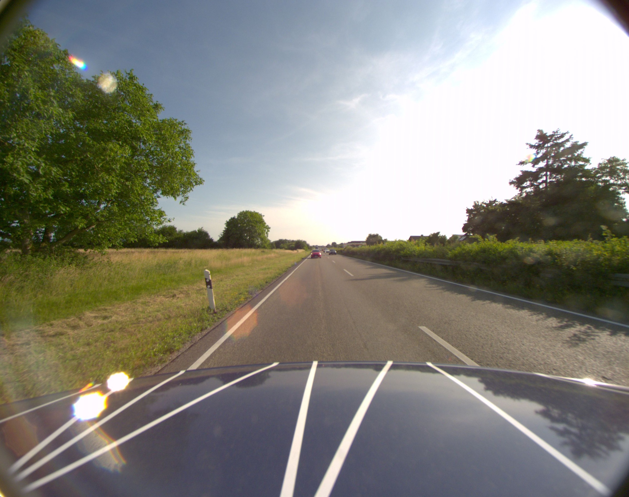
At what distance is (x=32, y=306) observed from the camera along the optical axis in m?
5.73

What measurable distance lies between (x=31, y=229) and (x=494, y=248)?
17977mm

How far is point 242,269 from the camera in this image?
1848cm

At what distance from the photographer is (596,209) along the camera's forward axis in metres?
20.7

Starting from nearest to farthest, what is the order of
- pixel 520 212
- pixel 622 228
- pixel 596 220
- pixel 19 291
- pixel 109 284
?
pixel 19 291 < pixel 109 284 < pixel 622 228 < pixel 596 220 < pixel 520 212

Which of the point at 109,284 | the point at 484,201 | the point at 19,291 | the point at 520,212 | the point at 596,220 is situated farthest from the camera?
the point at 484,201

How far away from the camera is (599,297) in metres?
5.24

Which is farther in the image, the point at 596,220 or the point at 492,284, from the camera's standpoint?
the point at 596,220

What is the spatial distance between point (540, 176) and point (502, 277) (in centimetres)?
2975

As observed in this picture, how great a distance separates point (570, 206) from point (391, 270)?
25.5m

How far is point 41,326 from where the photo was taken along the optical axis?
5.15 metres

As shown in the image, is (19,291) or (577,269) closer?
(577,269)

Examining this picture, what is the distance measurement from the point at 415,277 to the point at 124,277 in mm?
14118

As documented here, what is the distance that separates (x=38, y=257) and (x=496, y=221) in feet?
141

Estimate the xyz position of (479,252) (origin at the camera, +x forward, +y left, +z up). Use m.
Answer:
(8.93, -6.64, -0.07)

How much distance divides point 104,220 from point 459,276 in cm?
1824

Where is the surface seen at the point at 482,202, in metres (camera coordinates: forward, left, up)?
(35.24, -26.52, 7.81)

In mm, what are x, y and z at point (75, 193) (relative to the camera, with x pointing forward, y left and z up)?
(8677, 9432, 2257)

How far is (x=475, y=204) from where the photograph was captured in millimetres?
34757

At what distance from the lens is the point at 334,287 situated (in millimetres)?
9329

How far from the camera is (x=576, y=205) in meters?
22.8

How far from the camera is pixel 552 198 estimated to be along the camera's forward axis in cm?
2661

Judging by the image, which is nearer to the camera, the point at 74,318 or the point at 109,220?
the point at 74,318
